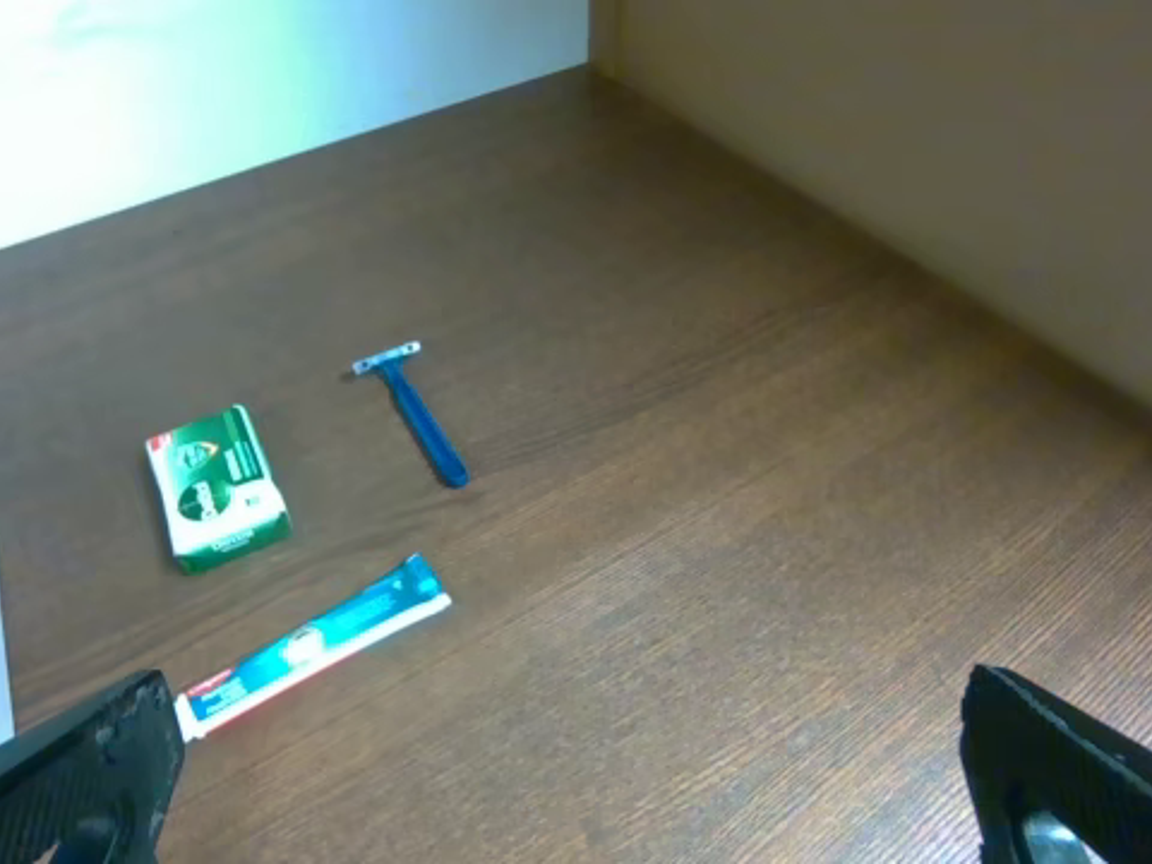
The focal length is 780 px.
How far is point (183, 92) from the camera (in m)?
0.610
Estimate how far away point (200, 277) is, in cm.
57.8
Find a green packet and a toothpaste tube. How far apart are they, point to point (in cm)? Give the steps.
Green packet: at (224, 505), depth: about 40.2 cm
Toothpaste tube: at (404, 598), depth: about 38.4 cm
Difference in the image plane: about 10.6 cm
Depth difference = 40.2 - 38.4 = 1.8 cm
Total distance = sqrt(difference in the image plane^2 + depth difference^2) = sqrt(10.6^2 + 1.8^2) = 10.8 cm
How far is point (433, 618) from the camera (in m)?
0.387
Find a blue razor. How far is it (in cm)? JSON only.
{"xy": [382, 361], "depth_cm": 49.9}
